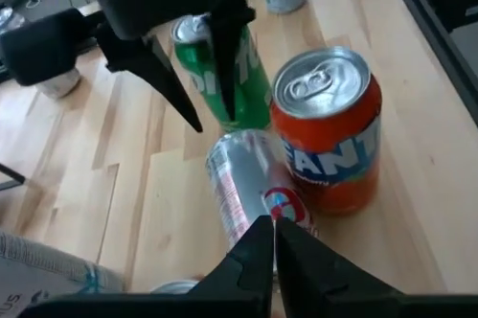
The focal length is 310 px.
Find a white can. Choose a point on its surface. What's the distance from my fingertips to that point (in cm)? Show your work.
Where the fingertips would meet: pixel (273, 229), depth ~ 11.0 cm
White can: pixel (56, 87), depth ~ 48.5 cm
Forward = object depth - fingertip depth = 48.5 - 11.0 = 37.5 cm
Right of the fingertips ~ -30.8 cm
Down from the fingertips ~ -15.7 cm
Straight-line distance = sqrt(forward**2 + right**2 + down**2) = sqrt(37.5**2 + (-30.8)**2 + (-15.7)**2) = 51.0 cm
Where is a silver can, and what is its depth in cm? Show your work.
Location: (247, 172)
Edges: (218, 200), (289, 179)
Size in pixels = sqrt((289 - 218)**2 + (200 - 179)**2) = 74 px
Actual size ~ 5.7 cm
Distance from the camera = focal length * actual size / size in pixels = 310 * 5.7 / 74 = 23.9 cm
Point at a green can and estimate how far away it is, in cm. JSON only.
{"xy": [190, 29], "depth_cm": 24.5}
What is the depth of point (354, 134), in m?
0.171
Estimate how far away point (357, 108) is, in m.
0.163
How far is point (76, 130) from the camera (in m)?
0.443
